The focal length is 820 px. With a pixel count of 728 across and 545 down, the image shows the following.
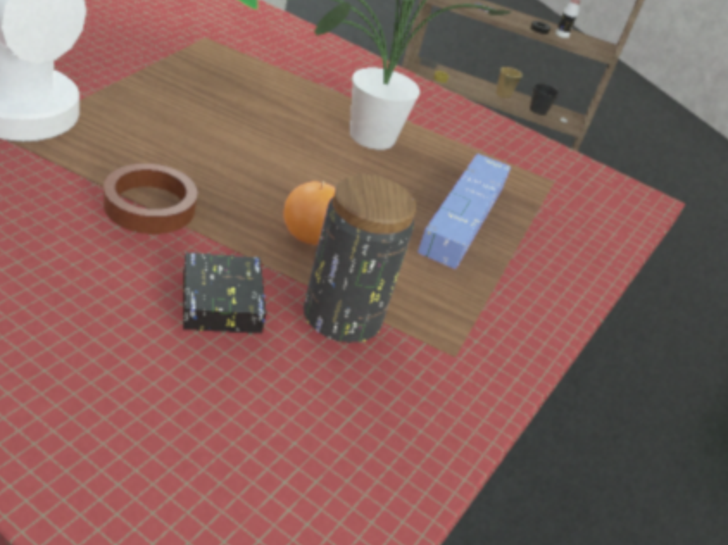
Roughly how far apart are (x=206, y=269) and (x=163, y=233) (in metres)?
0.100

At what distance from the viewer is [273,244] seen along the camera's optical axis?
881mm

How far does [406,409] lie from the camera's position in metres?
0.738

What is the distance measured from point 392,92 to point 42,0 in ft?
1.416

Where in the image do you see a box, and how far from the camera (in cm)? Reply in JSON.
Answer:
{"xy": [463, 211], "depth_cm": 95.2}

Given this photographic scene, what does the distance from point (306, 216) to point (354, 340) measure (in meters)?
0.153

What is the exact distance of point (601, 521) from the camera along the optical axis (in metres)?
1.844

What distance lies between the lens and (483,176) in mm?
1025

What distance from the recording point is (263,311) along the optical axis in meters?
0.754

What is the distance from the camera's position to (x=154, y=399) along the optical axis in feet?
2.234

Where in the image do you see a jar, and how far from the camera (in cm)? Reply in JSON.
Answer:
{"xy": [359, 257], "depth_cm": 71.5}

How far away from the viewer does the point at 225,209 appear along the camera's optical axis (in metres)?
0.910

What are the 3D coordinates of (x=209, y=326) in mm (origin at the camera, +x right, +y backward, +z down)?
(-143, -753, 50)

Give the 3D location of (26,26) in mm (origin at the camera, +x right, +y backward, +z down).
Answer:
(-356, -846, -259)

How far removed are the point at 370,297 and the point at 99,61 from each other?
60.9 centimetres

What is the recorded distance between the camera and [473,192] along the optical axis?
990mm
